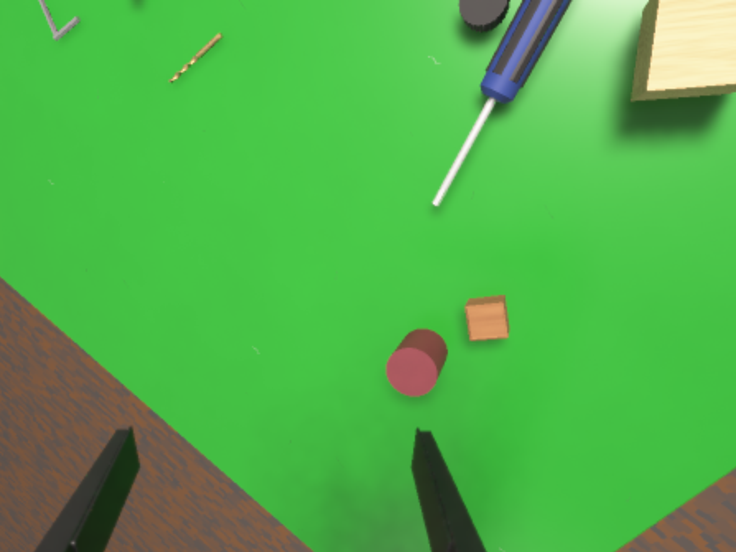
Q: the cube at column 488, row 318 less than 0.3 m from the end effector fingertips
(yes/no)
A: yes
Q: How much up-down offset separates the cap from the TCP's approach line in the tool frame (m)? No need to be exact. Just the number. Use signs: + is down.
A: -0.12
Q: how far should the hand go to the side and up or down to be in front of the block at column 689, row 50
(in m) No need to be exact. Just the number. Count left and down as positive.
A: (-0.16, -0.11)
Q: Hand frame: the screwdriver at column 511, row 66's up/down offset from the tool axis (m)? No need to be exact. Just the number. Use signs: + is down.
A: -0.10
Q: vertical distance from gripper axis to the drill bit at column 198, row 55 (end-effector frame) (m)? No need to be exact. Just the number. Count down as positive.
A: -0.11
